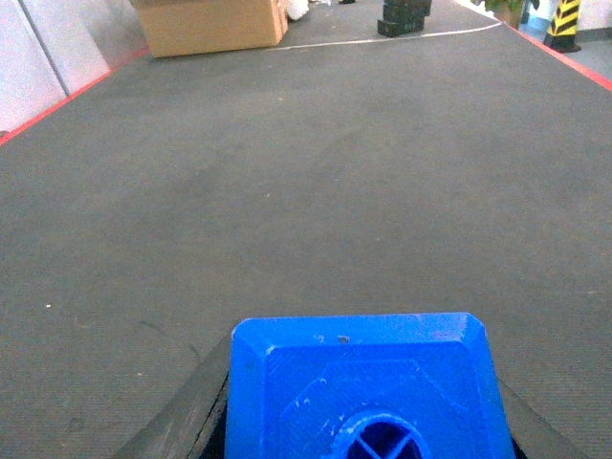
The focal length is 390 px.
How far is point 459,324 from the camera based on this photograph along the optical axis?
71 mm

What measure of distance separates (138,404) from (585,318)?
0.388 meters

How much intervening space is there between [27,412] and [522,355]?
41.5cm

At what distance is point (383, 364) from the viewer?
65mm

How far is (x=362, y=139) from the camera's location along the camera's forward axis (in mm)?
676

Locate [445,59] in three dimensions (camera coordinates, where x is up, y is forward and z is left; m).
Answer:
(0.471, 1.001, -0.342)

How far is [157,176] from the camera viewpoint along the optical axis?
64.4cm

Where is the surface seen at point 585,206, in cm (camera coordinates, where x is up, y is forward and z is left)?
(4.1, 46.2, -32.8)

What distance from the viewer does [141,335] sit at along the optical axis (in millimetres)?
373

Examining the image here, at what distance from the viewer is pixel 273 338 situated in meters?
0.067

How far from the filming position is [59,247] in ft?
1.678

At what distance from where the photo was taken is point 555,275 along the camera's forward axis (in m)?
0.378

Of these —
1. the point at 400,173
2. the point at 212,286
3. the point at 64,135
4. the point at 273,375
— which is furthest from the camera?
the point at 64,135

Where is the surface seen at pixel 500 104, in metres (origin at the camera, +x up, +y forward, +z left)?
(0.259, 0.735, -0.357)

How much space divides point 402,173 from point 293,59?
0.756 metres

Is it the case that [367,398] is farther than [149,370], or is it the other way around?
[149,370]

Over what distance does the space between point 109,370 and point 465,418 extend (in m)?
0.363

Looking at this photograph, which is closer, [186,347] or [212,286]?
[186,347]

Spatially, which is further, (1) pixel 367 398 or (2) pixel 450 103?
(2) pixel 450 103

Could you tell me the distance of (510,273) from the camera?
388mm

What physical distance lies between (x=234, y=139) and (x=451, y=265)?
0.492 metres

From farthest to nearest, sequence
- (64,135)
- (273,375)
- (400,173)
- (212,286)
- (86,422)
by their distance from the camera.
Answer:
(64,135)
(400,173)
(212,286)
(86,422)
(273,375)

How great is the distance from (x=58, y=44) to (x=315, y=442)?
138.5 centimetres
